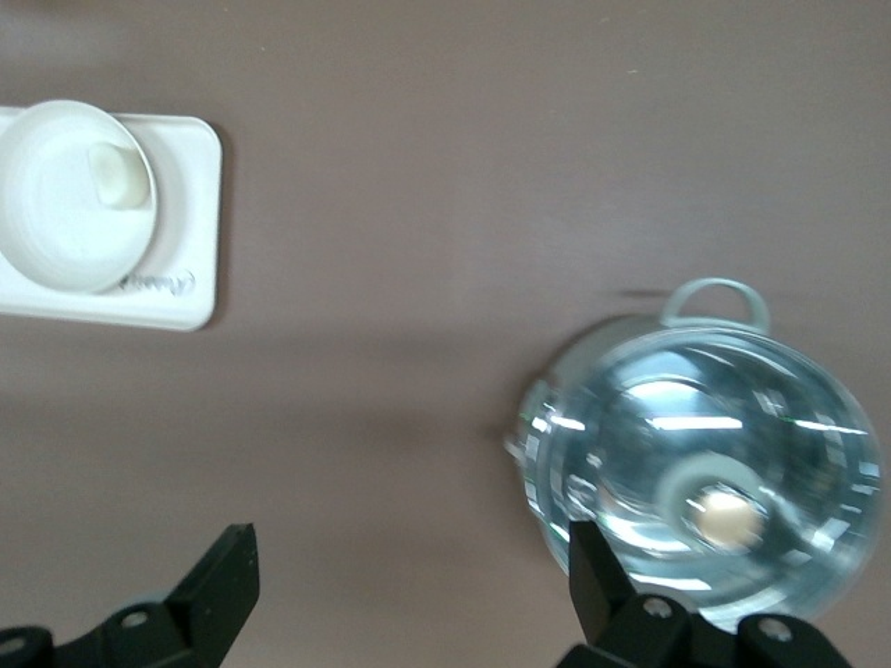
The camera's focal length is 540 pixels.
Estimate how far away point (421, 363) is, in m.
0.549
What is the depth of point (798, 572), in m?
0.414
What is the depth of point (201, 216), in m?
0.564
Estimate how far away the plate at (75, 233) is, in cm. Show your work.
Physical span ≈ 19.7 cm
Edge pixels: (78, 102), (78, 291)
Span in pixels = 291 − 102 = 189 px
Distance from the camera = focal length × physical span / span in pixels = 540 × 19.7 / 189 = 56.3 cm
